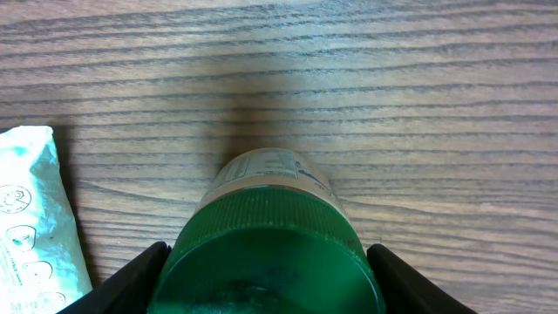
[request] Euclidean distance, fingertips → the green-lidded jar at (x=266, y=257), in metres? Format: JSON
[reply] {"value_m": 0.028}
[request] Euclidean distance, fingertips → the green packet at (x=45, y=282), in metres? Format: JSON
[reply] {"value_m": 0.124}
